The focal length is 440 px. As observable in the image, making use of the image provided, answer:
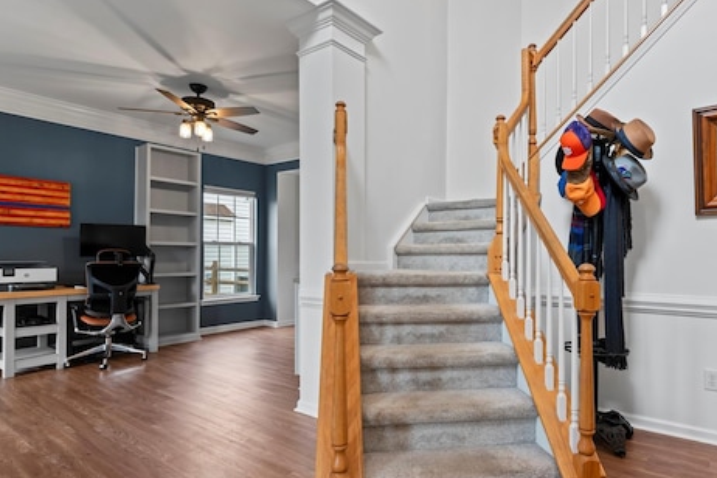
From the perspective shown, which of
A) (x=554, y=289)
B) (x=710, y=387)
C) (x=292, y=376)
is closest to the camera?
(x=710, y=387)

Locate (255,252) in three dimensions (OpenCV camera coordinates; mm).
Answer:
(-1531, 211, 6955)

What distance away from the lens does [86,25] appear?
3505mm

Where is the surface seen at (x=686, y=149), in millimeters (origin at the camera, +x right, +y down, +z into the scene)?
(1988, -541, 2460)

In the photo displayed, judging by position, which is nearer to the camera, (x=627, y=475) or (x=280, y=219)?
(x=627, y=475)

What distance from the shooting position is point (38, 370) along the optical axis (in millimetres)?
4509

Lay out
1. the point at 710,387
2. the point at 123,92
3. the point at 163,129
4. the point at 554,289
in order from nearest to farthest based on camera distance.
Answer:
1. the point at 710,387
2. the point at 554,289
3. the point at 123,92
4. the point at 163,129

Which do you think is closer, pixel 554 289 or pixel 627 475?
pixel 627 475

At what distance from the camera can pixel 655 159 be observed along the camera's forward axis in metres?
2.57

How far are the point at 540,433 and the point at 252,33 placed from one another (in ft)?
10.8

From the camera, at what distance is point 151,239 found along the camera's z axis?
5793 mm

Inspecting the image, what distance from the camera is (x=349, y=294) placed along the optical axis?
5.61 feet

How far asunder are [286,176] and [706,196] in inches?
220

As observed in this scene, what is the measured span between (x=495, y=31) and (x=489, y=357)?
3.41 metres

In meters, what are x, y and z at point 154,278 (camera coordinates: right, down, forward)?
(-2.50, 0.50, 5.81)

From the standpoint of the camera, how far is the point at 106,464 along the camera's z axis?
239 cm

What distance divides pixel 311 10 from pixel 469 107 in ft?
6.14

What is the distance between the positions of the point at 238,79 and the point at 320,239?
223 cm

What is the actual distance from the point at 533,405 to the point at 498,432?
20cm

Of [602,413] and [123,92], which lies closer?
[602,413]

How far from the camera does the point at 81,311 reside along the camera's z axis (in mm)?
4811

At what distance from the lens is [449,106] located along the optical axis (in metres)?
4.29

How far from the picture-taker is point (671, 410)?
96.3 inches
